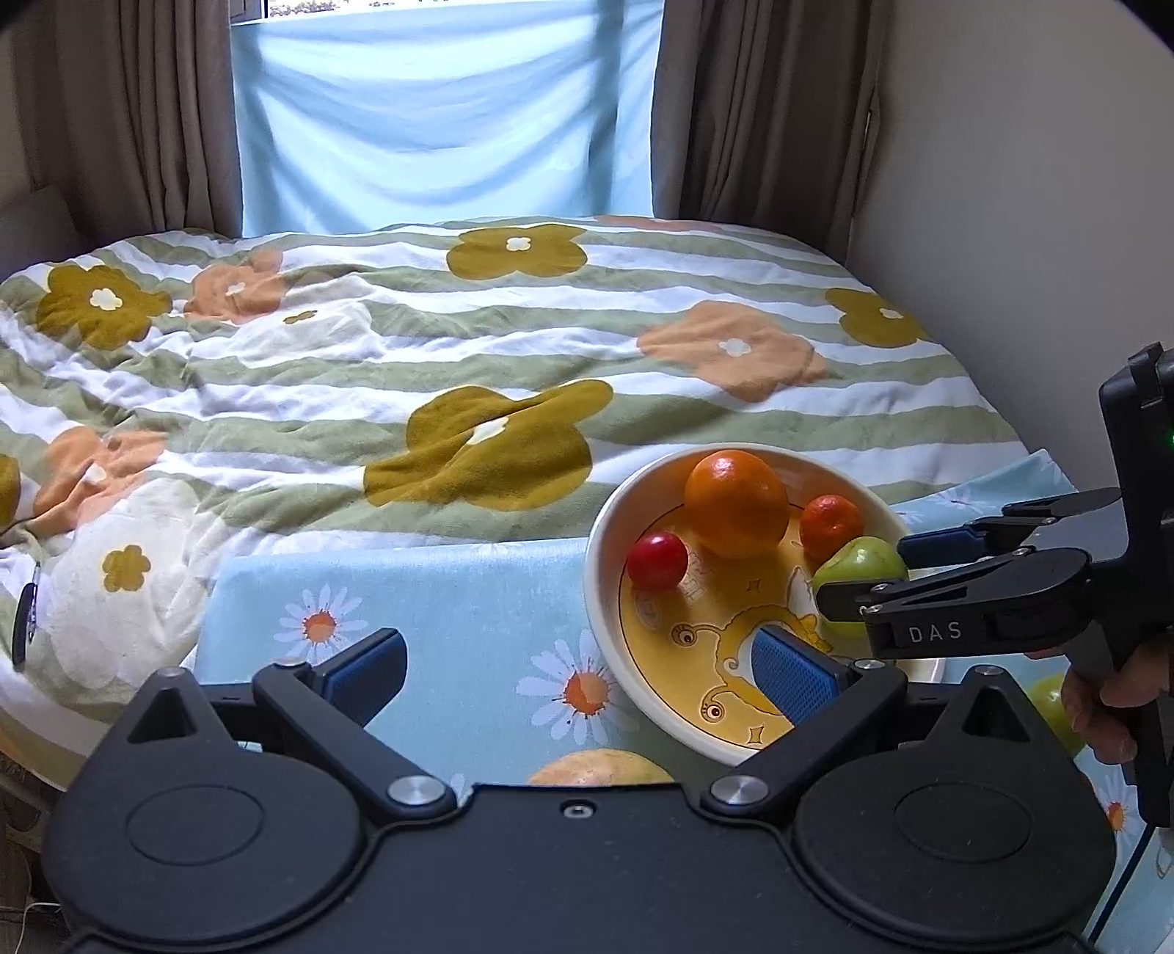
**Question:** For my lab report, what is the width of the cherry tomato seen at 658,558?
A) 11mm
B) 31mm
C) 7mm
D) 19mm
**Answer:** B

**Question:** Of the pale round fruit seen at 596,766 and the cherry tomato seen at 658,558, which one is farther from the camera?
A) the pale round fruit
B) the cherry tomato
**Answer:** B

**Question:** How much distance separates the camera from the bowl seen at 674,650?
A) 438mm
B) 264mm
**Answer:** B

